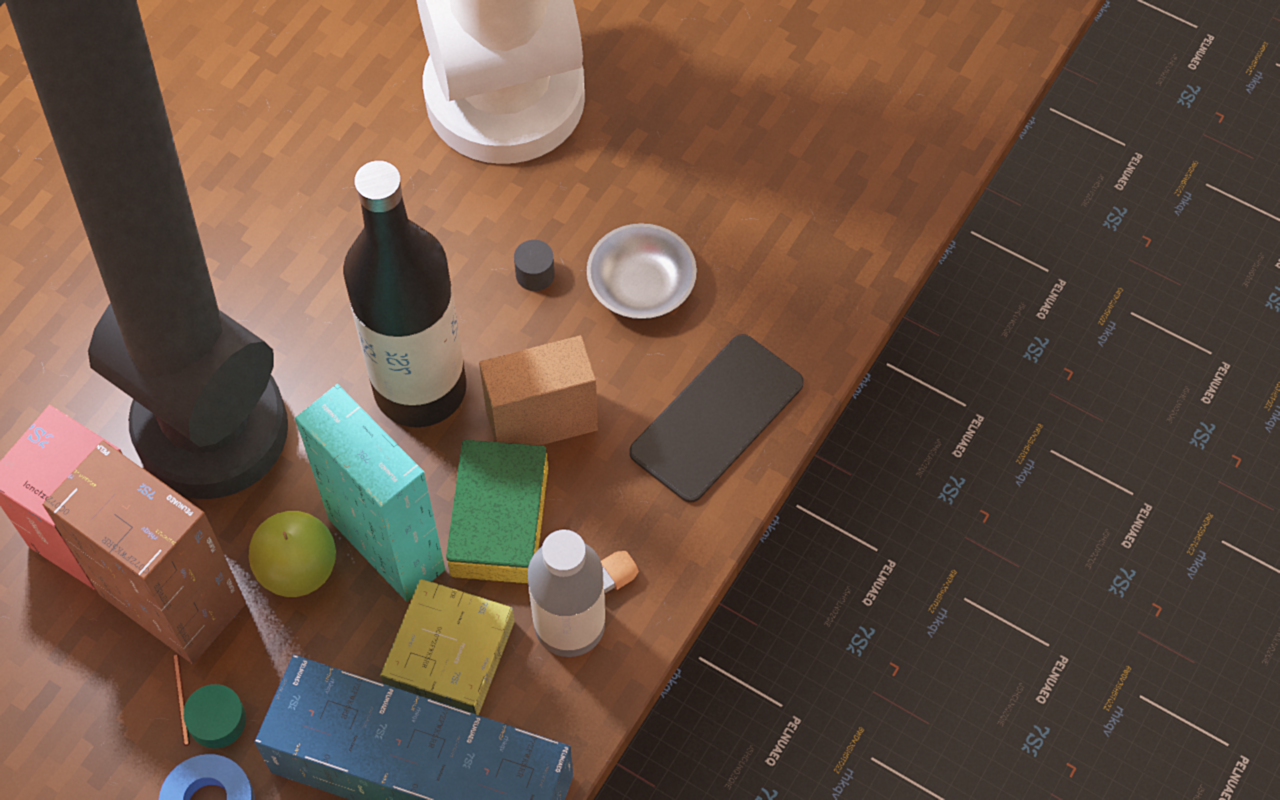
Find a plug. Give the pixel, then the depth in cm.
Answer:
(618, 570), 153.7 cm

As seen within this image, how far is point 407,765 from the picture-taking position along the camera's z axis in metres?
1.41

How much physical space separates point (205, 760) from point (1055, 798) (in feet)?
3.29

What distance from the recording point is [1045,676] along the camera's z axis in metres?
2.17

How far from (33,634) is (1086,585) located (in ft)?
3.86

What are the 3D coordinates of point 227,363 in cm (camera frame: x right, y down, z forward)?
(-29.7, -2.6, 145.2)

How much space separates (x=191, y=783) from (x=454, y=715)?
0.671 feet

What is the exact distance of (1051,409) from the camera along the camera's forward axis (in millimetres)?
2319

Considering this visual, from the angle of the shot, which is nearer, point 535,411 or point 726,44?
point 535,411

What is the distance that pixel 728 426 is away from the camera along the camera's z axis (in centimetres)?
160.4

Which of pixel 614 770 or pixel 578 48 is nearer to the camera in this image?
pixel 578 48

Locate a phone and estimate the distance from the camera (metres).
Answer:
[716,418], 1.607 metres

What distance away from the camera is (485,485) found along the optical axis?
1548 mm

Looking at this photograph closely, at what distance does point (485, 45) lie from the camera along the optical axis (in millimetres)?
1610

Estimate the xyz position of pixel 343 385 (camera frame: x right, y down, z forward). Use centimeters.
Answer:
(-24.0, -1.2, 162.9)

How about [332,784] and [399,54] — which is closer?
[332,784]

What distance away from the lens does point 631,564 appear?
5.054 feet

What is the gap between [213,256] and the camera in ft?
5.53

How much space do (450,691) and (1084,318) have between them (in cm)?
115.4
